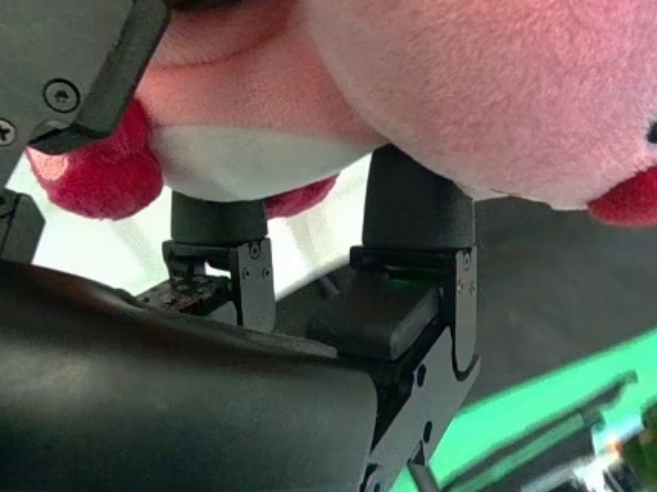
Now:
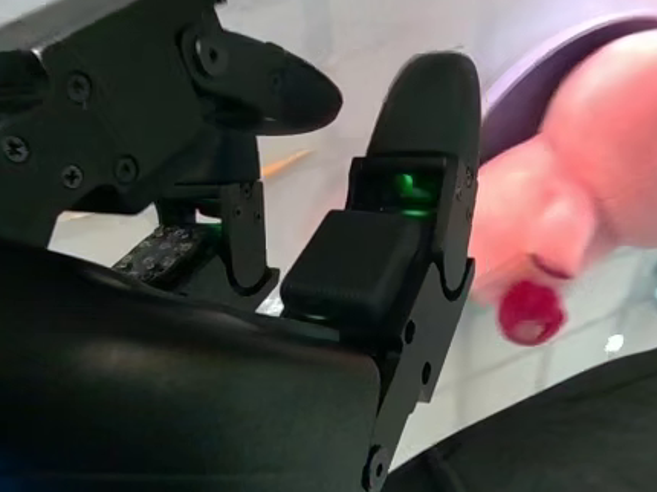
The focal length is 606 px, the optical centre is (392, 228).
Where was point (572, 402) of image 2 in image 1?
[494, 237]
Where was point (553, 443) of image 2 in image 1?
hidden
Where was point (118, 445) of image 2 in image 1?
on the gripper
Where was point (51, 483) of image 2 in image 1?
on the gripper
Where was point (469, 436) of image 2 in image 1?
hidden
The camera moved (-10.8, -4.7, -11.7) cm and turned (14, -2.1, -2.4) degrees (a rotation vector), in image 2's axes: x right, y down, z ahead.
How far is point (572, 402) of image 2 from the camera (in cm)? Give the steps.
In image 1: (494, 237)
Lens distortion: small
Without the rotation = (494, 237) rotated by (-14, 2.1, 2.4) degrees = (517, 394)
Disparity in x = 517 - 572 = -55 px
Pixels from centre = 517 - 392 = 125 px
Depth = (focal length · move right - pixels from centre · move ahead) / disparity = (606 · (-10.8) - 125 · (-11.7)) / (-55) = (-6544.8 - (-1462.5)) / (-55) = -5082.3 / (-55) = 92.4 cm
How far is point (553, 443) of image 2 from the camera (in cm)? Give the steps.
In image 1: hidden, so can't triangulate
Estimated depth ≈ 87.4 cm
